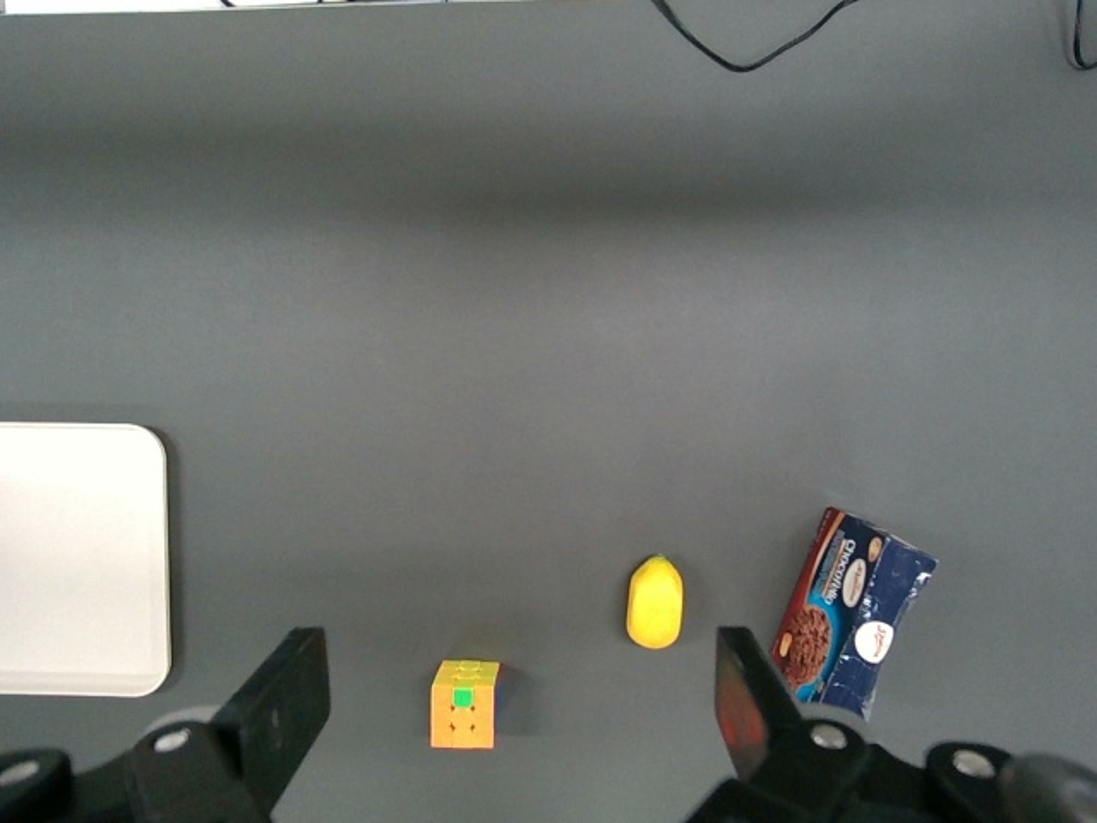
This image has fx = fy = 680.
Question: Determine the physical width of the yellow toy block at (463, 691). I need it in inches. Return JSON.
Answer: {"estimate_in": 2.0}

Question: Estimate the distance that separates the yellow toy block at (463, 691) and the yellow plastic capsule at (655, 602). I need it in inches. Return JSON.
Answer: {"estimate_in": 7.0}

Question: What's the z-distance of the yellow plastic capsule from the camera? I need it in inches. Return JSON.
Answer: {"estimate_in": 22.4}

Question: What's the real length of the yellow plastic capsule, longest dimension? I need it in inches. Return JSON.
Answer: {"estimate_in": 3.1}

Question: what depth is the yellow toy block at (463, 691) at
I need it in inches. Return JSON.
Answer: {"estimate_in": 22.4}

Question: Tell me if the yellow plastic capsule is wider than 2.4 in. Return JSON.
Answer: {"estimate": false}

